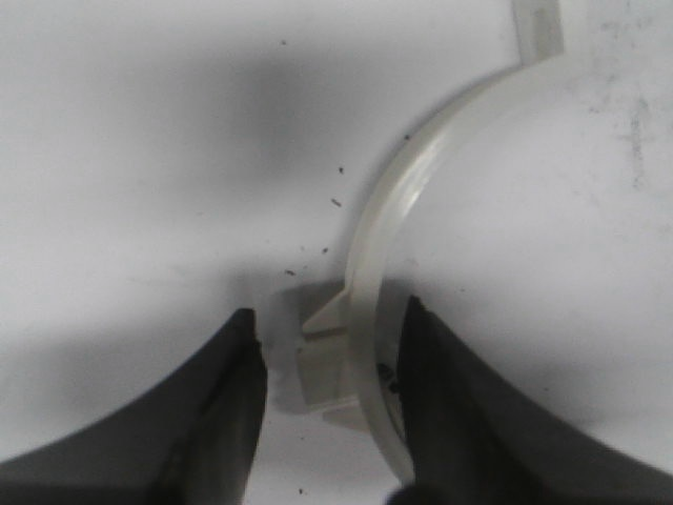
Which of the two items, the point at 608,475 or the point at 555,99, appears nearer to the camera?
the point at 608,475

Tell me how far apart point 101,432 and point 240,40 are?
0.09 meters

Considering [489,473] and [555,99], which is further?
[555,99]

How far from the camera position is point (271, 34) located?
0.389 feet

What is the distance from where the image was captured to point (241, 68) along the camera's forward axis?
119 millimetres

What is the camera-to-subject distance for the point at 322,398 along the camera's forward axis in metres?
0.12

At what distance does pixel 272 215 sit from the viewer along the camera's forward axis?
124mm

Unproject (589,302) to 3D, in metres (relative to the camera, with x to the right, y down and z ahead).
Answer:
(0.064, 0.019, 0.133)

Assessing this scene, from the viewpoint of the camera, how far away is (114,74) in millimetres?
118

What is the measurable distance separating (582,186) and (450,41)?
4.8 cm

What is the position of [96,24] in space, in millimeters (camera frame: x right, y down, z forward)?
(-54, -45, 116)

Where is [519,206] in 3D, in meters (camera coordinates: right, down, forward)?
(0.045, -0.006, 0.128)

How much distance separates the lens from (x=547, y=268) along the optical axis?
131 millimetres

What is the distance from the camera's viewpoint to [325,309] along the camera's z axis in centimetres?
12.1

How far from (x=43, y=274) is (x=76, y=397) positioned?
32mm

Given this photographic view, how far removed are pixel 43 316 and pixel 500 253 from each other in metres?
0.11

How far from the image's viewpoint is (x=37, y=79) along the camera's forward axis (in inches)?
4.59

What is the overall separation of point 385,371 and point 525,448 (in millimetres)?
64

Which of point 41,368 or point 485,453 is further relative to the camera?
point 41,368

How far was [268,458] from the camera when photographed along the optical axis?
0.437 ft

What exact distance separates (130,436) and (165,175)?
0.221 ft
